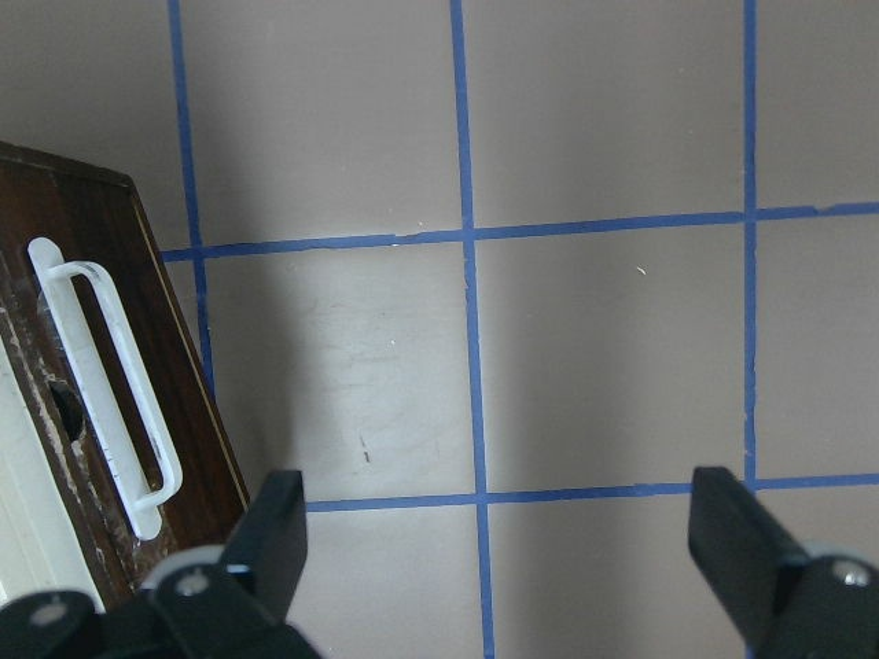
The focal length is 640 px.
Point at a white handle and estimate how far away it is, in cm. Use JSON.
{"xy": [142, 501], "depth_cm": 40.5}
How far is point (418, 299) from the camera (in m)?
0.552
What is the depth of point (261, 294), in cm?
55.4
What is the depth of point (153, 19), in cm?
53.0
